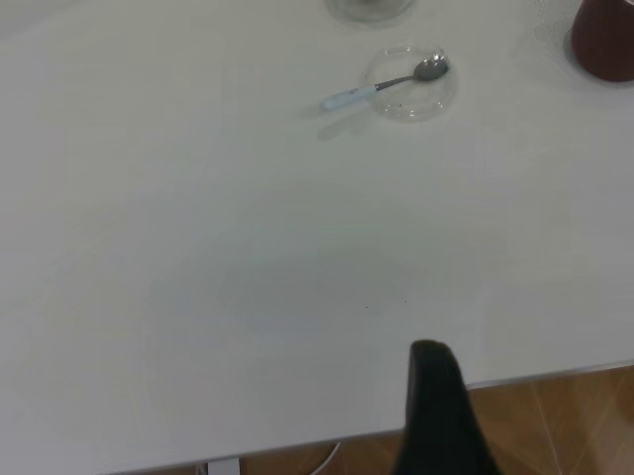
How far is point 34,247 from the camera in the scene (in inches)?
20.45

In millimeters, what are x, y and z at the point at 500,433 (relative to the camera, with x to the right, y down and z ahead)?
(356, 381, 1230)

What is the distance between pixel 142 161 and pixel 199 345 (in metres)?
0.187

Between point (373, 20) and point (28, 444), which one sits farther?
point (373, 20)

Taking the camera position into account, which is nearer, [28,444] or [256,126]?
[28,444]

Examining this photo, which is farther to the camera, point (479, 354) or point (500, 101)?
point (500, 101)

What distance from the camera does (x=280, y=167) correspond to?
54.6 centimetres

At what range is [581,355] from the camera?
1.504 feet

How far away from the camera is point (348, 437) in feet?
1.438

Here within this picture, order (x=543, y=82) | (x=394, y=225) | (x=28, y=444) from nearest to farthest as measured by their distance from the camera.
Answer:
(x=28, y=444), (x=394, y=225), (x=543, y=82)

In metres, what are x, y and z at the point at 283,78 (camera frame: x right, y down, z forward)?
(-0.039, -0.162, 0.591)

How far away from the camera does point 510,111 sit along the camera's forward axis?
1.845 ft

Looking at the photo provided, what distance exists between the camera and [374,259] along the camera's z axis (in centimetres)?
50.1

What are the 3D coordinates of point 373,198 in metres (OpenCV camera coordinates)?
(0.044, -0.041, 0.527)

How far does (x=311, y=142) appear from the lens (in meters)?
0.556

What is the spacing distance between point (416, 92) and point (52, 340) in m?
0.386

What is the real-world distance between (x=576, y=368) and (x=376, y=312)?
15.2cm

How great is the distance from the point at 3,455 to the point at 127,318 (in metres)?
0.129

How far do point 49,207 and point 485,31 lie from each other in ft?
1.462

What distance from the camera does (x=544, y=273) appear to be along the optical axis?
489mm

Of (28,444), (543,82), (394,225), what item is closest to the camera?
(28,444)

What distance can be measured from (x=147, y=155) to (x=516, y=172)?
1.086 ft

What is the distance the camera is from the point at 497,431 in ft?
4.044
